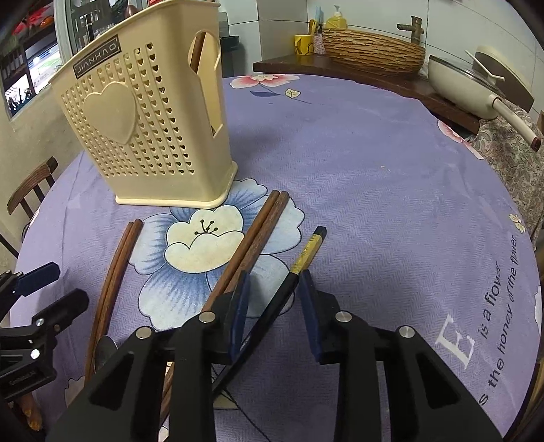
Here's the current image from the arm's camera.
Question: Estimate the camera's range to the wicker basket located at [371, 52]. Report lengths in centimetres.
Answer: Estimated at 43.0 centimeters.

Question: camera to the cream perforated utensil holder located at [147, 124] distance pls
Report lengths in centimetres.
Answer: Looks like 11.2 centimeters.

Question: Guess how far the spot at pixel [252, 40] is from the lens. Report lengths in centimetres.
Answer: Somewhere near 61.6 centimeters.

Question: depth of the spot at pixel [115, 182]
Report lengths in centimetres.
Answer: It's about 16.4 centimeters away.

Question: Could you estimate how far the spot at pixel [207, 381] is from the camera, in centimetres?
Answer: 4.7 centimeters.

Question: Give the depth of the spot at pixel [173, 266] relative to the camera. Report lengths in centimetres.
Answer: The spot at pixel [173, 266] sits about 13.9 centimeters away.

